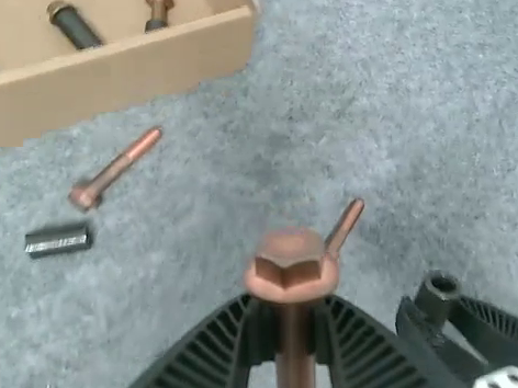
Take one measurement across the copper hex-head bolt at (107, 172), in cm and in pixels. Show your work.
Physical span: about 6.2 cm
Opposite edges: (75, 205), (153, 127)
Span in the image = sqrt((153 - 75)^2 + (205 - 127)^2) = 110 px
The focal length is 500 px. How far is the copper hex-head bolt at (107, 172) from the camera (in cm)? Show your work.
Depth = focal length * physical span / span in the image = 500 * 6.2 / 110 = 28.2 cm
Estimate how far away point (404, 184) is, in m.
0.34
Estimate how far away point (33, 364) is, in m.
0.27
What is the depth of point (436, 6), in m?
0.36
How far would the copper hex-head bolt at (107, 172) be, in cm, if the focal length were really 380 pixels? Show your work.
Depth = focal length * physical span / span in the image = 380 * 6.2 / 110 = 21.4 cm
